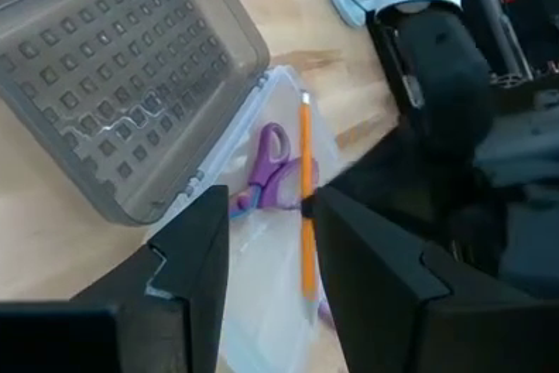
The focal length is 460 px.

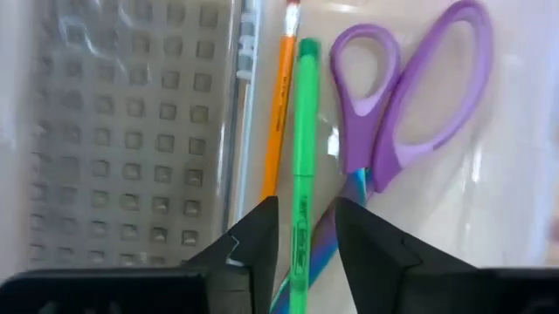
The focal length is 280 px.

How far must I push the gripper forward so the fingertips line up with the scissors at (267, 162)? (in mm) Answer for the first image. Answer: 232mm.
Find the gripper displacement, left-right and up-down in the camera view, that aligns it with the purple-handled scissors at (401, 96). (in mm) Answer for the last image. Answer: Right 52mm, up 37mm.
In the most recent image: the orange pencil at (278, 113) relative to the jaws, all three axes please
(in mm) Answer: Left 12mm, up 28mm, forward 47mm.
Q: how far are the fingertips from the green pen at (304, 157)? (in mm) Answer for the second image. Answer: 33mm.
